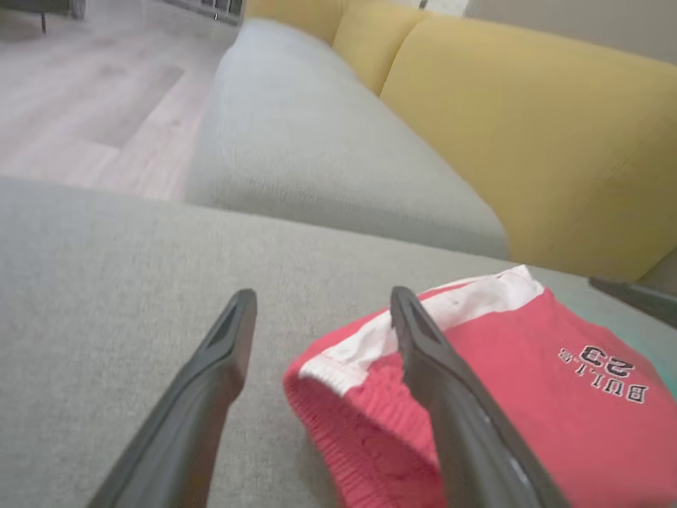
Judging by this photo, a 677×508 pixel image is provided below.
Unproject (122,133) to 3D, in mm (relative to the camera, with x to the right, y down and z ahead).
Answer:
(-717, -399, 1088)

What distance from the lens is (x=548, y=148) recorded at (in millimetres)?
649

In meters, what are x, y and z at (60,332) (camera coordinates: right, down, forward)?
(-0.138, 0.039, 0.163)

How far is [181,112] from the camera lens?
1383 millimetres

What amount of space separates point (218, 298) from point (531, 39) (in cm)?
92.7

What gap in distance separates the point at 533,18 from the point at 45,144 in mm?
1585

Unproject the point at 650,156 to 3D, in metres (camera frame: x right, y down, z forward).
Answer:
(0.475, -0.148, 0.531)

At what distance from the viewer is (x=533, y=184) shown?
2.176 feet

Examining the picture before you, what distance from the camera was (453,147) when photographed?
2.933 feet

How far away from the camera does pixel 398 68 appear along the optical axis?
1.31 metres

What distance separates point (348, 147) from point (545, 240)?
1.285 feet

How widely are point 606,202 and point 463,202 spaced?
0.723ft

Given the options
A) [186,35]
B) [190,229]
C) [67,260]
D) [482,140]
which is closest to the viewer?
[67,260]

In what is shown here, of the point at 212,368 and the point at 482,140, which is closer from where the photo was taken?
the point at 212,368

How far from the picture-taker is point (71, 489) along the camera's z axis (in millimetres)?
120

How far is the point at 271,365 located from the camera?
190 mm

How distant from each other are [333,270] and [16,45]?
201.8 centimetres

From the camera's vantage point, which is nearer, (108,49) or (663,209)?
(663,209)

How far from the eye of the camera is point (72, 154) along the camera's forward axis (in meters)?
0.91

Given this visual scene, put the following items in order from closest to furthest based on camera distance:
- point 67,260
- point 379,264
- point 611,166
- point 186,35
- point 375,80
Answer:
1. point 67,260
2. point 379,264
3. point 611,166
4. point 375,80
5. point 186,35

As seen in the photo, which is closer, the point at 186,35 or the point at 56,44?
the point at 56,44

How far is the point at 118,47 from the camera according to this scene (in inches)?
70.68

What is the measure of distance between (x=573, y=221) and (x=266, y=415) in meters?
0.63
